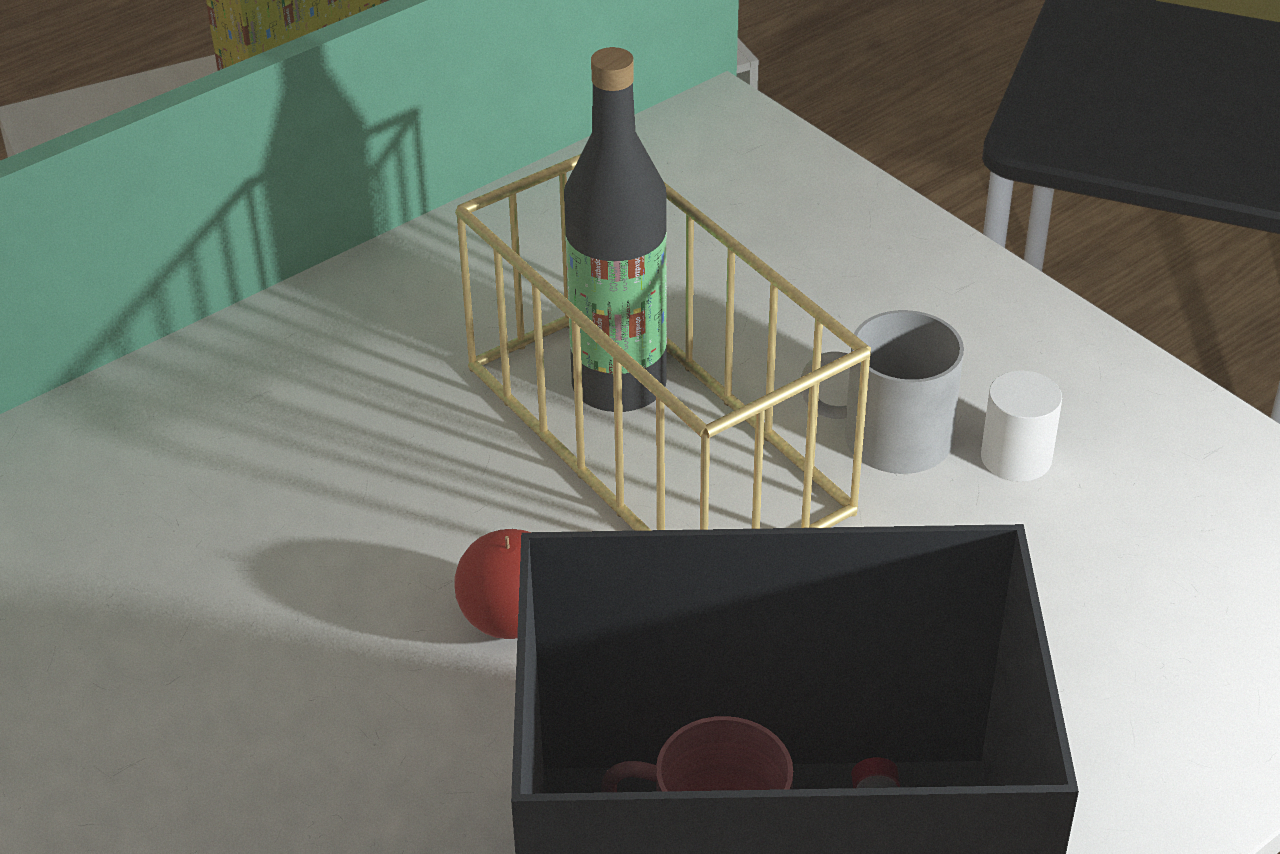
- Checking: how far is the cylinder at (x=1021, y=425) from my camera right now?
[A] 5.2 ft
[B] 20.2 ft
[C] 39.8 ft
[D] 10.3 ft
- A
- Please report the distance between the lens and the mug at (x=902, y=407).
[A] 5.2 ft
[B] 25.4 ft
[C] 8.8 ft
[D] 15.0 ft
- A
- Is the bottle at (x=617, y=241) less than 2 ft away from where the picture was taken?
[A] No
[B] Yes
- A
